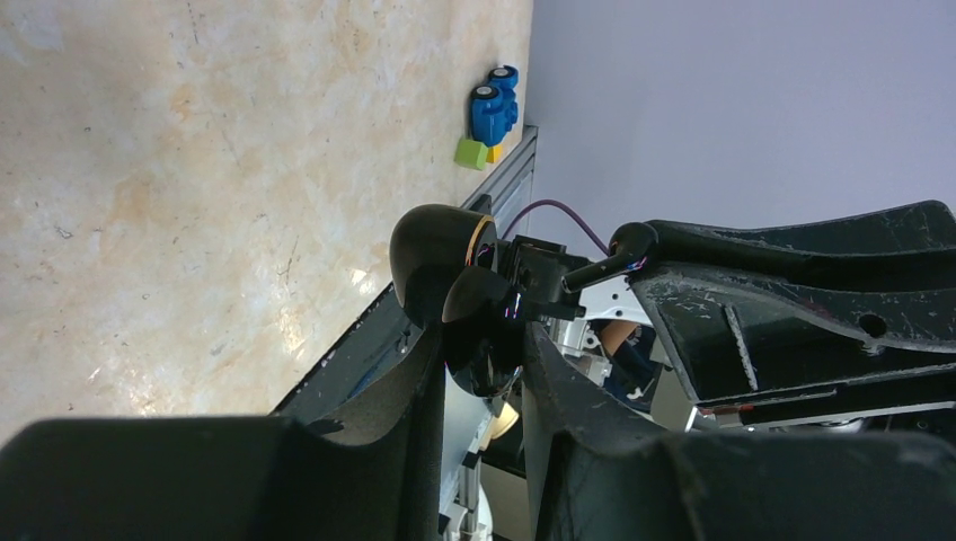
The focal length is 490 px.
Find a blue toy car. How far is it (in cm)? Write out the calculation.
Position in the image: (493, 96)
Endpoints: (494, 69), (494, 145)
Apparent span = 145 − 69 = 76 px
Real span ≈ 8.6 cm
Depth = focal length × real span / apparent span = 490 × 8.6 / 76 = 55.4 cm
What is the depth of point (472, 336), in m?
0.128
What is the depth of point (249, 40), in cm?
23.7
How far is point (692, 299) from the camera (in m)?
0.158
